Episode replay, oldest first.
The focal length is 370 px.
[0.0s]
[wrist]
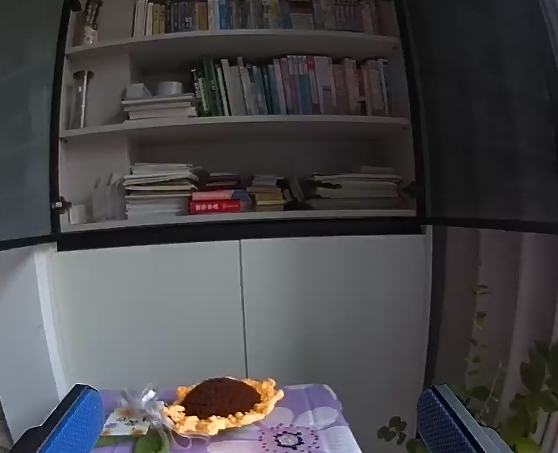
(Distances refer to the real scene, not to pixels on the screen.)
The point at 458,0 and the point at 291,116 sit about 56.8 centimetres from each other.
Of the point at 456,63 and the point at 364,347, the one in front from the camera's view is the point at 456,63.
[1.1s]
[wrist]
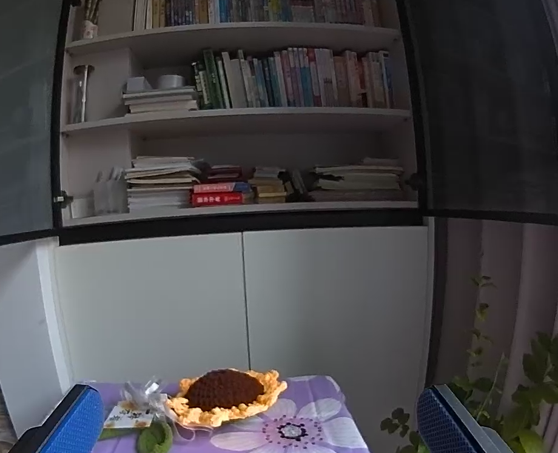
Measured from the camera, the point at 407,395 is 103.5 centimetres away.
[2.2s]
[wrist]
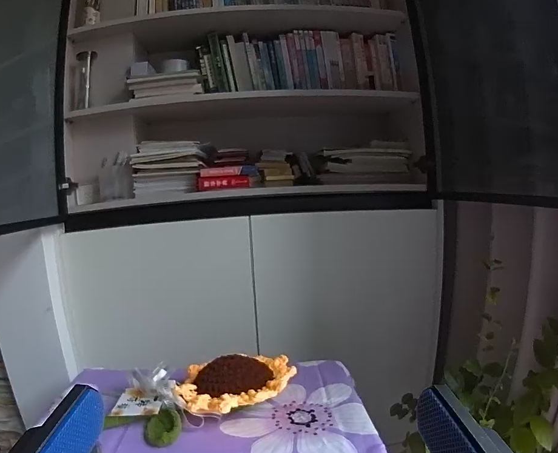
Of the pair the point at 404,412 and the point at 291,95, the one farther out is the point at 291,95.
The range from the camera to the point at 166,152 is 97.1 centimetres.
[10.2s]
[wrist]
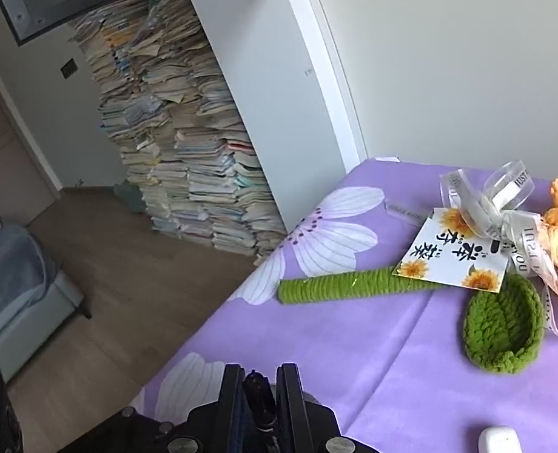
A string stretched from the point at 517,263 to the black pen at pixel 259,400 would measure 23.9 centimetres.
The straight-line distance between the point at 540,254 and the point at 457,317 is 8.9 centimetres.
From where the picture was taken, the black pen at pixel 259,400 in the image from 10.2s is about 10.8 centimetres away.
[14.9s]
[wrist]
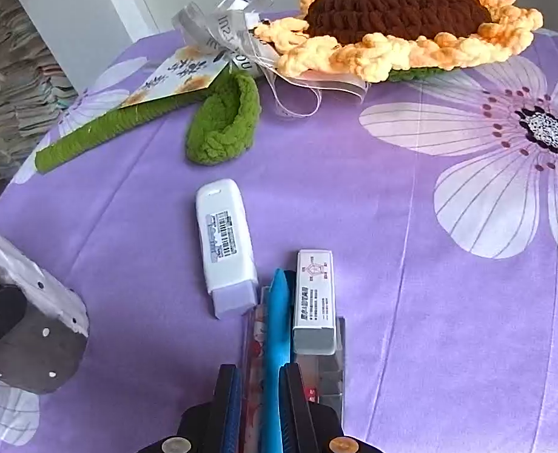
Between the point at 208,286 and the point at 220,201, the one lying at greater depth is the point at 220,201.
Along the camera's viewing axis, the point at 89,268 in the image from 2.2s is 91.1 centimetres out.
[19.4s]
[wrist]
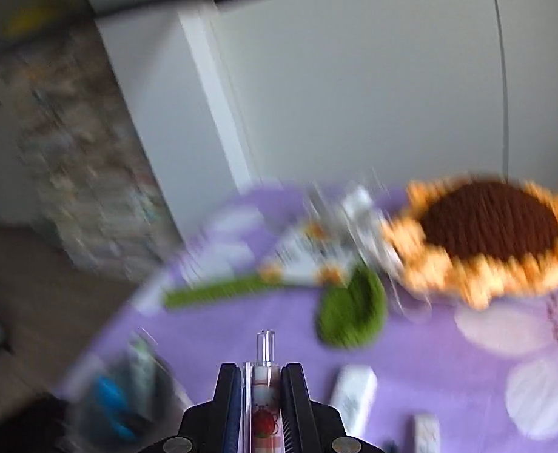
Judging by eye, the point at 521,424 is 19.2 centimetres from the camera.
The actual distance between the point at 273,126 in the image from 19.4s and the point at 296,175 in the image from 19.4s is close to 12.1 centimetres.
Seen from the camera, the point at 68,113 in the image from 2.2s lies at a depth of 89.4 centimetres.
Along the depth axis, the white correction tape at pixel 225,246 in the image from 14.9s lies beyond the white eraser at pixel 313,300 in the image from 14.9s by 3.2 centimetres.
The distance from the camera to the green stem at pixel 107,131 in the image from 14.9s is 29.0 centimetres.
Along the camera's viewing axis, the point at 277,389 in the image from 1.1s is 59.6 centimetres out.
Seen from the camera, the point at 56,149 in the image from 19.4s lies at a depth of 118.9 centimetres.
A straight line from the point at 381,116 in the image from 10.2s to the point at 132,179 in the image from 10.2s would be 124.5 centimetres long.
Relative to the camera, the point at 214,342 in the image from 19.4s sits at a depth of 33.2 centimetres.
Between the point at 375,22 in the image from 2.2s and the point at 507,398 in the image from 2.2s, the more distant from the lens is the point at 375,22 in the image from 2.2s.
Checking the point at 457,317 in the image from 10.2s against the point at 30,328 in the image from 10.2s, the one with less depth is the point at 457,317 in the image from 10.2s.
